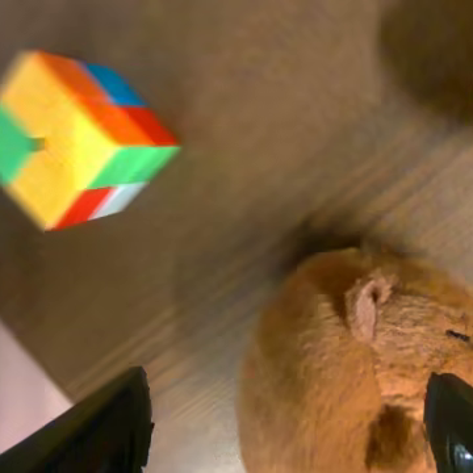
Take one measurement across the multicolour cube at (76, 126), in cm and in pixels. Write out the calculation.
Actual span: about 7.2 cm
Opposite edges: (9, 194), (123, 80)
Apparent span = sqrt((123 - 9)^2 + (194 - 80)^2) = 161 px
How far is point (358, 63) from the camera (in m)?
0.181
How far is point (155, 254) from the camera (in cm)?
22.4
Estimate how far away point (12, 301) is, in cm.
25.2
